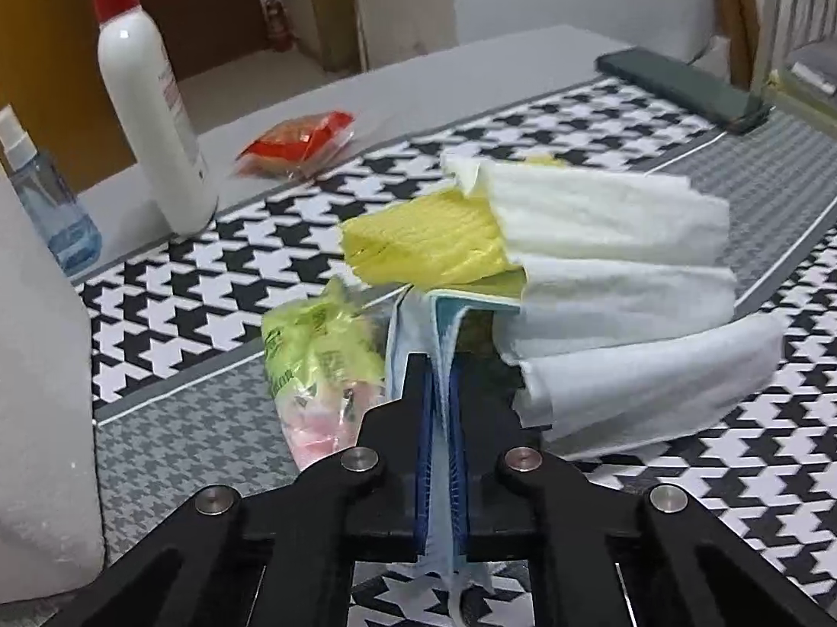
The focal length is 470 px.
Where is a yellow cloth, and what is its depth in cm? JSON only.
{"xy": [428, 245], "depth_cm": 13.1}
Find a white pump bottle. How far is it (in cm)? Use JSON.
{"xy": [153, 119], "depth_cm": 22.7}
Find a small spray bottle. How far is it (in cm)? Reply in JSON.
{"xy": [54, 203], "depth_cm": 24.3}
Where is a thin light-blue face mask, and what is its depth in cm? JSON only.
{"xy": [405, 333], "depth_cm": 12.7}
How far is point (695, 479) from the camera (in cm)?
13.6
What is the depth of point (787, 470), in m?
0.128
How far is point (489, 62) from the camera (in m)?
0.445
